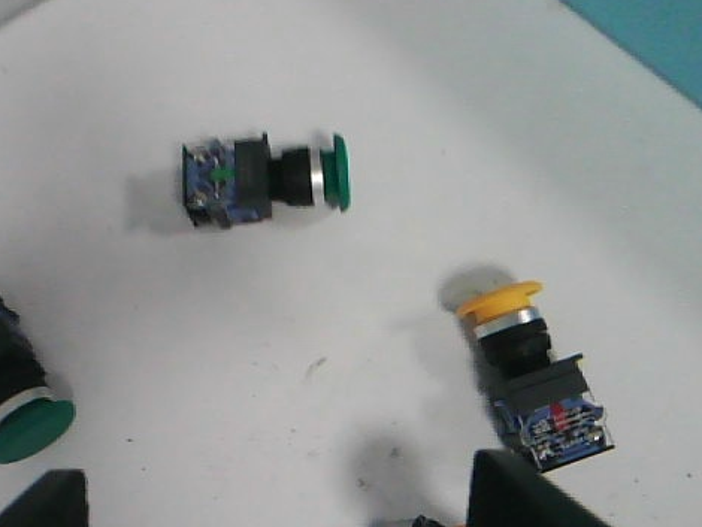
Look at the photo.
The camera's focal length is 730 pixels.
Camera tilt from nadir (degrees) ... 18
